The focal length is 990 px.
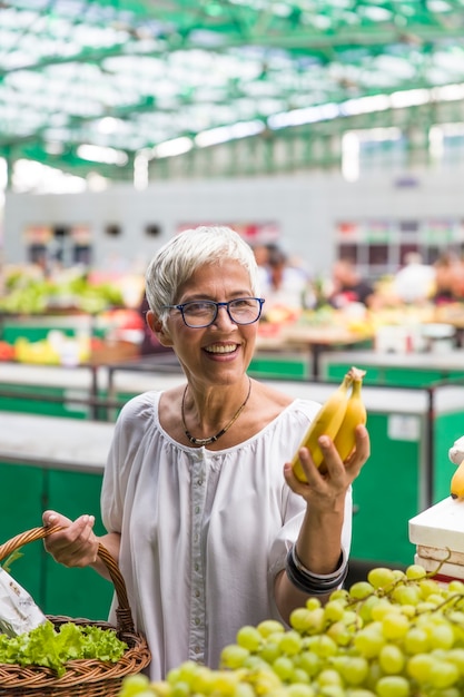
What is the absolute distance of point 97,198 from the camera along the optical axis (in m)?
25.4

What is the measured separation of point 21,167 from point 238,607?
42.4 m

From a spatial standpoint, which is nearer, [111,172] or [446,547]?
[446,547]

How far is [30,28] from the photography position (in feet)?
60.5

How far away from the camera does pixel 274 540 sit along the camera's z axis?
175cm

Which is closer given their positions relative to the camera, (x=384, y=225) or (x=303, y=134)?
(x=384, y=225)

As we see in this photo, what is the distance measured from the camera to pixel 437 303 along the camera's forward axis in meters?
10.0

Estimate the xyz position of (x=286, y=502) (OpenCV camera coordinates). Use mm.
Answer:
(99, 279, 1791)

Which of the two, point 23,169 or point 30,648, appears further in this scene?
point 23,169

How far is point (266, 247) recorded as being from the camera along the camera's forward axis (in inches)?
415

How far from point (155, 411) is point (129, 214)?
2321 centimetres

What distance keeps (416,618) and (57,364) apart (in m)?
6.03

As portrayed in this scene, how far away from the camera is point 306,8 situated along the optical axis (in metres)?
18.0

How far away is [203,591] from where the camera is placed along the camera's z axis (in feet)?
5.97

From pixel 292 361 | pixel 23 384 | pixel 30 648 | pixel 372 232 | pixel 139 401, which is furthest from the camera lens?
pixel 372 232

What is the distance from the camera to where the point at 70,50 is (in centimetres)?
2084

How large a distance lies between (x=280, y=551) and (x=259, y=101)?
30.7m

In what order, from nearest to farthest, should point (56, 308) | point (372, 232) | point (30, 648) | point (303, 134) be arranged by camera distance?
point (30, 648) < point (56, 308) < point (372, 232) < point (303, 134)

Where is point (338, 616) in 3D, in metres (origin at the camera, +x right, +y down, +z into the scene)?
(0.13, 0.32, 1.18)

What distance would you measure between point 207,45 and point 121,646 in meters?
18.1

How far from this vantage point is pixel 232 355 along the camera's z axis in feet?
5.81

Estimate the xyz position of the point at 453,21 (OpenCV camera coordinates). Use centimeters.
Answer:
(423, -625, 1894)

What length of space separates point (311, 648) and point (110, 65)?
2370 centimetres
